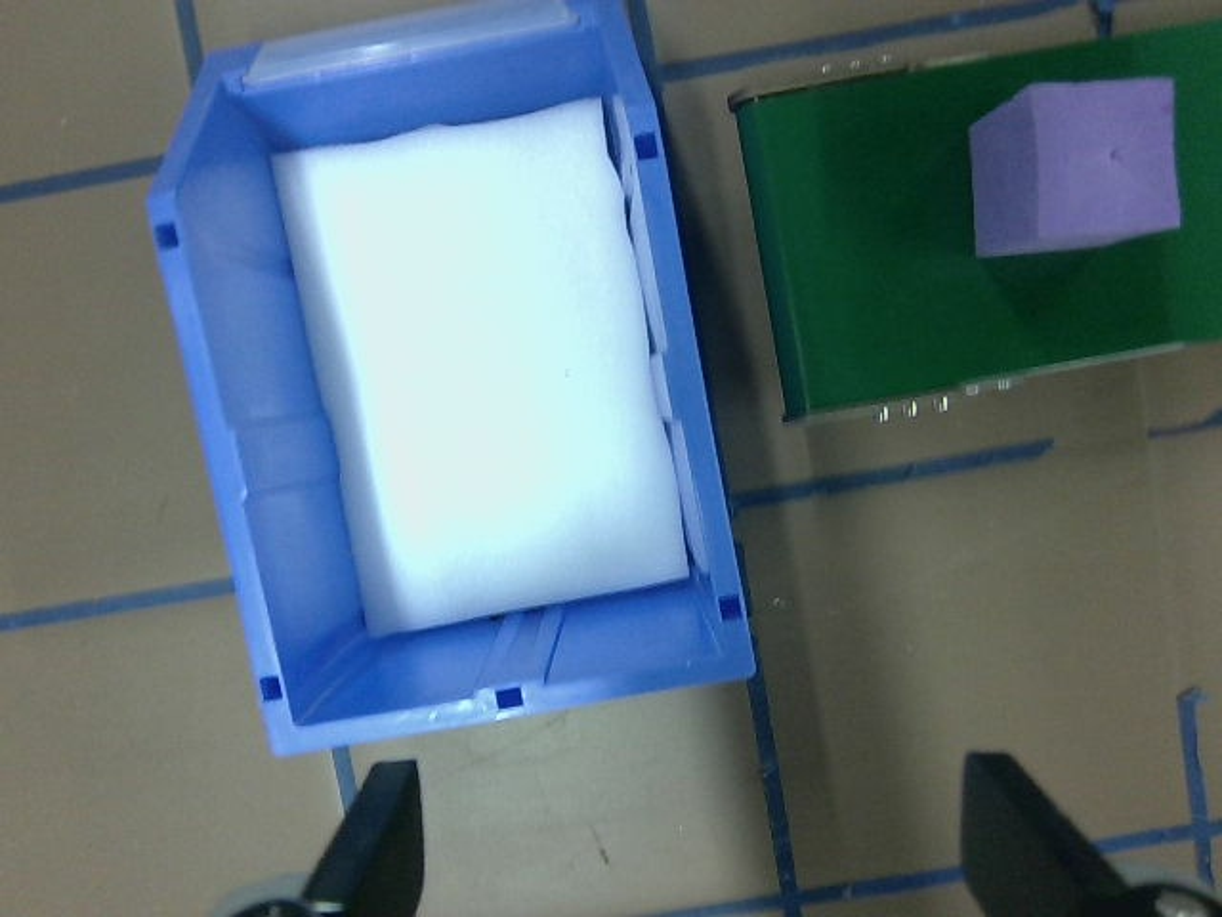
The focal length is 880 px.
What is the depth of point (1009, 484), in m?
0.483
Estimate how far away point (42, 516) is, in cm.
49.2
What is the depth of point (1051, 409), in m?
0.479
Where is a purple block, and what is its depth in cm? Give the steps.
Position in the image: (1075, 157)
Endpoints: (1069, 83), (1079, 247)
Apparent span = sqrt((1079 - 1069)^2 + (247 - 83)^2) = 164 px
Actual span: about 6.5 cm
Distance from the camera = focal length * actual span / apparent span = 880 * 6.5 / 164 = 34.9 cm
